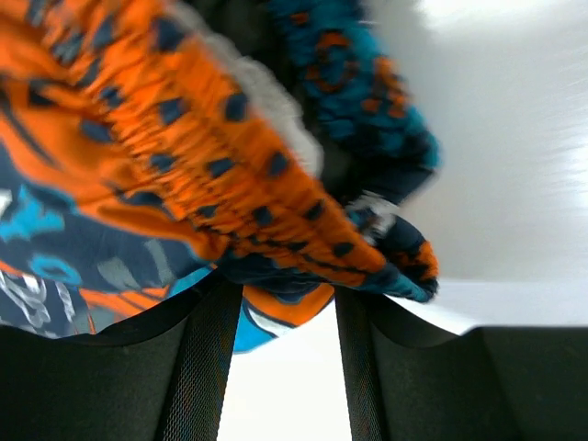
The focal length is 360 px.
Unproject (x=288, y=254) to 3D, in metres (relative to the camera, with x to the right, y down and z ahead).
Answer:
(-0.004, 0.009, 0.093)

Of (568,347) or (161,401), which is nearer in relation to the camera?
(568,347)

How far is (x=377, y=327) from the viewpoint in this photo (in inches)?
3.08

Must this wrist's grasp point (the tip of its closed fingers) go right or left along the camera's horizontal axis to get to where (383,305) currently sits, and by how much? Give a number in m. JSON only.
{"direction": "right", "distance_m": 0.027}

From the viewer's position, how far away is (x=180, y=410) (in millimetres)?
75

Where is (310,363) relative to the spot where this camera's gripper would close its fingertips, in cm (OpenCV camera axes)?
(1.0, 6.3, 5.5)

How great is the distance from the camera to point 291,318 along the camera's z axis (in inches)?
5.20

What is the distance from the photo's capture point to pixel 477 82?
0.09 meters

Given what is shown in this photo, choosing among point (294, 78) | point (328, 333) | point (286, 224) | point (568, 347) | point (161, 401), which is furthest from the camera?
point (328, 333)

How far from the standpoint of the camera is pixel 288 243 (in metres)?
0.09

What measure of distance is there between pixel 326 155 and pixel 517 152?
54mm

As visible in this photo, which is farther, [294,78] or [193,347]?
[294,78]

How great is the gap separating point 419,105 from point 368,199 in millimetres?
31

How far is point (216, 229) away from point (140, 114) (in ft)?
0.10

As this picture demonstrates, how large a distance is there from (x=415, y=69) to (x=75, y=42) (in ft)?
0.27

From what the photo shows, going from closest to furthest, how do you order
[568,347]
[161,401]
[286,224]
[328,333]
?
1. [568,347]
2. [161,401]
3. [286,224]
4. [328,333]

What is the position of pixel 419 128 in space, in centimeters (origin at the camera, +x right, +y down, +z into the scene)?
(3.5, -2.6, 10.6)

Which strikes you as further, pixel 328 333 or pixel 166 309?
pixel 328 333

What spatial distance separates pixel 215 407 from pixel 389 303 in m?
0.06

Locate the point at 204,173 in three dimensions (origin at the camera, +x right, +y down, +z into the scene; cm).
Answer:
(-2.3, -1.0, 8.4)

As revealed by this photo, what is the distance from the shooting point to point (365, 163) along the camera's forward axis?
0.12 m

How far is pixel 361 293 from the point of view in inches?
4.02

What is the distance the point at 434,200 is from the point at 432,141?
20 millimetres

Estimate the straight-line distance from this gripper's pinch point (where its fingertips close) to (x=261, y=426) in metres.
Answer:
0.21

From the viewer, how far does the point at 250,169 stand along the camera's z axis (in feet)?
0.27

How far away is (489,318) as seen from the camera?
13.3 cm

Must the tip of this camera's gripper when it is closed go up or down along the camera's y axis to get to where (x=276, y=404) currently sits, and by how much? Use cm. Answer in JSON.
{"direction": "down", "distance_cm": 11.4}
